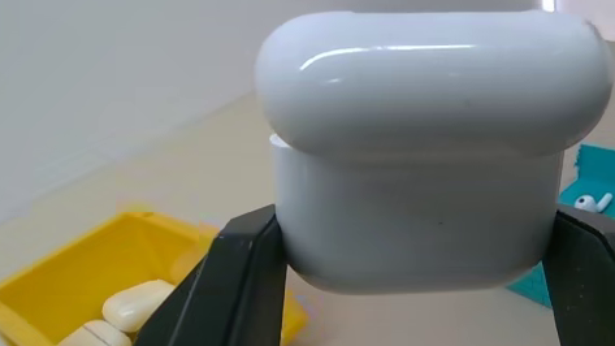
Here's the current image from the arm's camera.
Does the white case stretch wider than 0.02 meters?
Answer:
yep
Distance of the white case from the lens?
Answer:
0.074 meters
